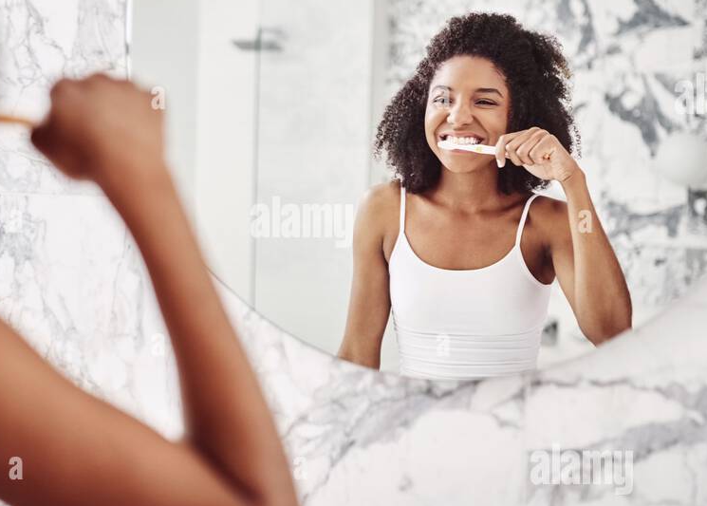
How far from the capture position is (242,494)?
67 cm

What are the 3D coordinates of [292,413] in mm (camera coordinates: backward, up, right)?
(-1091, -180, -68)

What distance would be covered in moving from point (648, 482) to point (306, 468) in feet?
1.19

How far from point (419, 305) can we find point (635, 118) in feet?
0.93

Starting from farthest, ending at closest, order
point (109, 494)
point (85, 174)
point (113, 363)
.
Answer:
point (113, 363) > point (85, 174) > point (109, 494)

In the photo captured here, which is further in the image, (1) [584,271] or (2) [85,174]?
(1) [584,271]

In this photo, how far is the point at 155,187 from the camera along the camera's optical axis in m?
0.75

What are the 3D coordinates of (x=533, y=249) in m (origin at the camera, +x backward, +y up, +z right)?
(-1.00, 0.00, 0.18)

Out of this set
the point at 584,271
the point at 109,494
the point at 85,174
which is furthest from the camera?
the point at 584,271

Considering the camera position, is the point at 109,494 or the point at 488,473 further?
the point at 488,473

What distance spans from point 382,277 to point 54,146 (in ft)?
1.25

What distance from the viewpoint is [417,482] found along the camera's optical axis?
3.48 ft

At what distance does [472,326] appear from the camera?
1020 mm

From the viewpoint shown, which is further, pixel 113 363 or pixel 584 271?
pixel 113 363

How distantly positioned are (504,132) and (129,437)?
1.66 ft

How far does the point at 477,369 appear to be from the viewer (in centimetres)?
102

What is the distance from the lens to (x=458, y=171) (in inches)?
39.9

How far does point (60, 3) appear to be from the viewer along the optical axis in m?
1.17

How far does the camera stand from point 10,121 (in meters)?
1.15

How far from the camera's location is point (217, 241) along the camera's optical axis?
1088 mm

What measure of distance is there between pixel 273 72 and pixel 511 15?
10.1 inches

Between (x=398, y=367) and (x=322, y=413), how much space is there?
0.36ft

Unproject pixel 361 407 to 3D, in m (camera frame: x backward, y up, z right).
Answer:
(-1.07, -0.17, 0.01)
